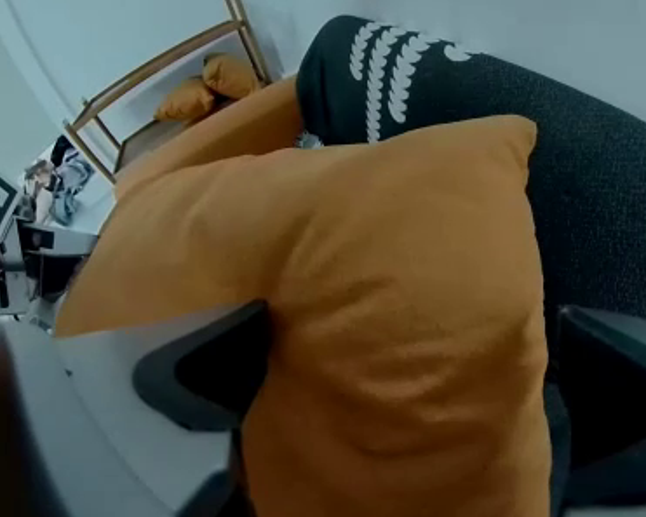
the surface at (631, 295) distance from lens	131 mm
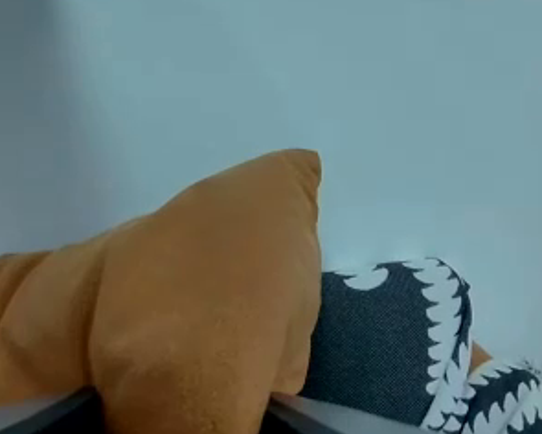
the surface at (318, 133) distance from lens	272 mm
